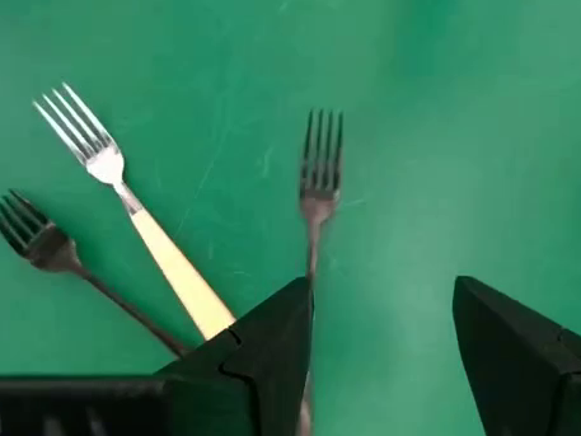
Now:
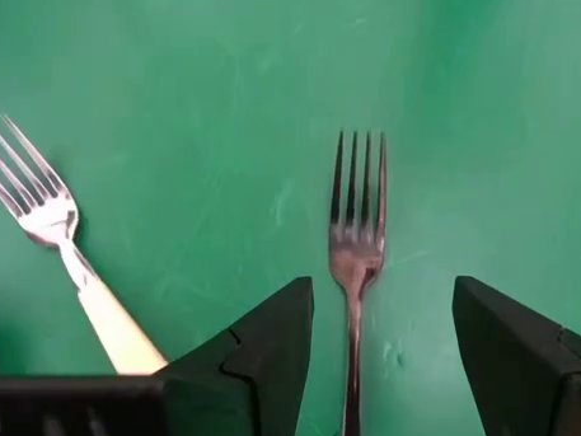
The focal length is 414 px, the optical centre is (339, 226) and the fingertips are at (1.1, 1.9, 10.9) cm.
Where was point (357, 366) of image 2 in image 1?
[312, 275]
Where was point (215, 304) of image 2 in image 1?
[222, 228]
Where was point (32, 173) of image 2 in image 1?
[89, 129]
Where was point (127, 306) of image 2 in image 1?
[165, 229]
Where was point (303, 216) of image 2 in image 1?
[283, 168]
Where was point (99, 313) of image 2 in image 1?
[147, 233]
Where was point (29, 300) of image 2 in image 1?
[98, 218]
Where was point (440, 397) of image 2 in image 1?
[376, 304]
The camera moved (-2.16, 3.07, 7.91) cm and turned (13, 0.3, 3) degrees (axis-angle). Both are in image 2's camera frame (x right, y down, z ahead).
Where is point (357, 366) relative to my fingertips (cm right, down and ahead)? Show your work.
Match in image 1: (312, 275)
Lens distortion: small
With the camera's turn undone = (312, 275) rotated by (-13, -0.3, -3) degrees = (314, 376)
Disparity in x = 314 - 357 = -43 px
Pixels from centre = 314 - 339 = -25 px
Depth = (focal length × move right - pixels from centre × move ahead) / disparity = (414 × (-2.16) - (-25) × 7.91) / (-43) = (-894.24 - (-197.75)) / (-43) = -696.49 / (-43) = 16.2 cm
Right of the camera = (x - centre x) × depth / focal length = (357 - 339) × 16.2 / 414 = 0.7 cm
Down from the camera = (y - centre y) × depth / focal length = (366 - 226) × 16.2 / 414 = 5.5 cm
From the fingertips = (right, down, depth) - fingertips = (0.7, 5.5, 16.2) - (1.1, 1.9, 10.9) = (-0.4, 3.6, 5.3) cm
Between the fingers? no
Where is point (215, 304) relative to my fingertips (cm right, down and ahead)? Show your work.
Match in image 1: (222, 228)
Lens distortion: small
With the camera's turn undone = (222, 228) rotated by (-13, -0.3, -3) degrees = (219, 330)
Disparity in y = 330 - 304 = 26 px
Pixels from centre = 330 - 226 = 104 px
Depth = (focal length × move down - pixels from centre × move ahead) / disparity = (414 × 3.07 - 104 × 7.91) / 26 = (1270.98 - 822.64) / 26 = 448.34 / 26 = 17.2 cm
Right of the camera = (x - centre x) × depth / focal length = (215 - 339) × 17.2 / 414 = -5.2 cm
Down from the camera = (y - centre y) × depth / focal length = (304 - 226) × 17.2 / 414 = 3.2 cm
From the fingertips = (right, down, depth) - fingertips = (-5.2, 3.2, 17.2) - (1.1, 1.9, 10.9) = (-6.3, 1.3, 6.3) cm
Between the fingers? no
